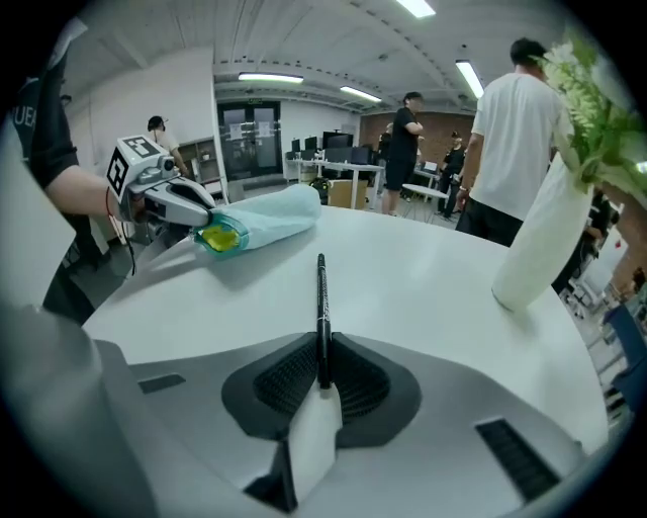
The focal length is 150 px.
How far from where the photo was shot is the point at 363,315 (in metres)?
0.136

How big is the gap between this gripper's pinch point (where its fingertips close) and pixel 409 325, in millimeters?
88

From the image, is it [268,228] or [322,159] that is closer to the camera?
[268,228]

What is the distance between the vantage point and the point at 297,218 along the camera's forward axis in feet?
0.835

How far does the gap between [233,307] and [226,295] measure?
0.020m

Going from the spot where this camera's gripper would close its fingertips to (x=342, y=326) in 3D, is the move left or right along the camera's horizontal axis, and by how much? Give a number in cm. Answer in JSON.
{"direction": "right", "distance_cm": 2.3}

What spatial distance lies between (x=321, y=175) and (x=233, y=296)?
359.8 cm

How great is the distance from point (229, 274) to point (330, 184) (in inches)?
91.33

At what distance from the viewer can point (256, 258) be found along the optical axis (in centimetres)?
20.6

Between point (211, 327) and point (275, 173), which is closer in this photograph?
point (211, 327)

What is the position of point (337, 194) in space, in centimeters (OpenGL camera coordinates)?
(20.2, 100.9, -228.6)

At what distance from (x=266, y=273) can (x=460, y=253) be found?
0.316 meters

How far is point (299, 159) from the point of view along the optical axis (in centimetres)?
364.4

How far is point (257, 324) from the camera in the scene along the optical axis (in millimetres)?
126

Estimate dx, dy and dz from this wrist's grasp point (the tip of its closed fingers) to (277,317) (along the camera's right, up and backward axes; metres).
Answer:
(-0.036, 0.000, -0.026)

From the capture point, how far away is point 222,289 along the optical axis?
156 mm

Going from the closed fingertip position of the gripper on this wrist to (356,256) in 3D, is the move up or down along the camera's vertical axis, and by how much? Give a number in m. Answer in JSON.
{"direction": "up", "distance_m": 0.057}

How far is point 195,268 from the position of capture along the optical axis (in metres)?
0.184

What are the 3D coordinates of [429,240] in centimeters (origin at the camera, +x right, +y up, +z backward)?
(19.5, 3.5, -25.1)

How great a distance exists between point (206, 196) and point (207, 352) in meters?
0.217

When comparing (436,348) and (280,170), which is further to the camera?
(280,170)

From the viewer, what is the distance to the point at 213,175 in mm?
1789

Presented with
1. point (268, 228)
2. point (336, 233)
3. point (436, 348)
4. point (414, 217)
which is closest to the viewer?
point (436, 348)

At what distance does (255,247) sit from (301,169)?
4.368 meters

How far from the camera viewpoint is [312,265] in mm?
194

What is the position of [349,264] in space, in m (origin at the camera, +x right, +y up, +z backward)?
(0.032, -0.007, -0.195)

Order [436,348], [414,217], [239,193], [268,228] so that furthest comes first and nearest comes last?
[239,193], [414,217], [268,228], [436,348]
